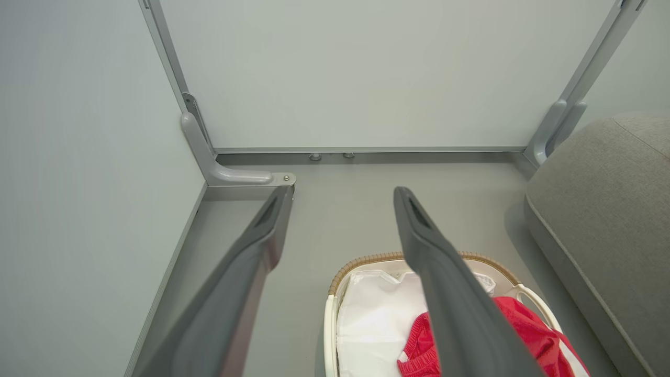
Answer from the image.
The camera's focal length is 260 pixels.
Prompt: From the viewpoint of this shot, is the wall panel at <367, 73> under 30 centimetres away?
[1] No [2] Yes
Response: [1]

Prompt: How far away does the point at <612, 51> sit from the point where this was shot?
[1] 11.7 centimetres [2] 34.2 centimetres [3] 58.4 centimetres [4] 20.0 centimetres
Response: [3]

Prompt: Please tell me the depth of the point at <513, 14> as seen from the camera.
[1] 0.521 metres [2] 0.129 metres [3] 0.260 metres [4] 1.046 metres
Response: [1]

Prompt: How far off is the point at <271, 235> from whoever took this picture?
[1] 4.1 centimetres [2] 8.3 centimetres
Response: [2]

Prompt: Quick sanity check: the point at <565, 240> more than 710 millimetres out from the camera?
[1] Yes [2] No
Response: [2]

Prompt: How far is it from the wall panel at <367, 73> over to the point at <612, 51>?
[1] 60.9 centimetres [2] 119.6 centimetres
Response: [1]

